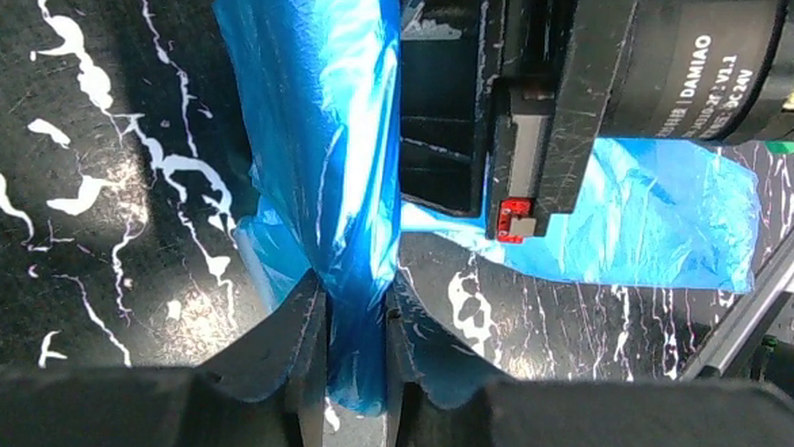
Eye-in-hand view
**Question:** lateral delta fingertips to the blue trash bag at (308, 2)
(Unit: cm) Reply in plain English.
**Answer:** Looks like 1.0 cm to the left.

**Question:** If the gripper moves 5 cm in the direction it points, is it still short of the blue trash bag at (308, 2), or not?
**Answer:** No

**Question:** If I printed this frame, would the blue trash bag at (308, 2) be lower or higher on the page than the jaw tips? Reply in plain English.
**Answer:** The blue trash bag at (308, 2) is higher in the frame.

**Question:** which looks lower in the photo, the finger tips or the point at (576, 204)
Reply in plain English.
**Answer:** In the photo, the finger tips appear lower than the point at (576, 204).

